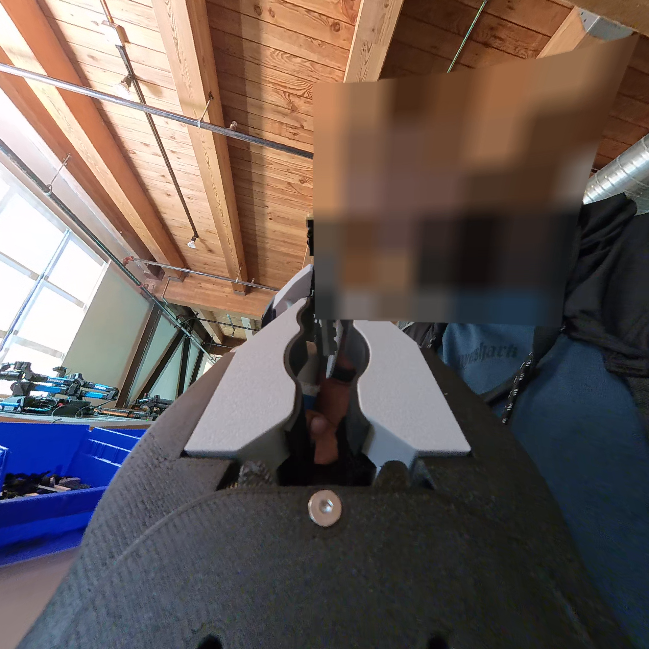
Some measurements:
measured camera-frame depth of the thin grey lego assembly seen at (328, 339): 0.5 ft
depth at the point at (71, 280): 11.6 ft
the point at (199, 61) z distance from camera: 6.2 ft
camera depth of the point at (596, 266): 0.8 ft
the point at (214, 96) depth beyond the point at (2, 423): 5.7 ft
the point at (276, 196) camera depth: 10.8 ft
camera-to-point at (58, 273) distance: 11.0 ft
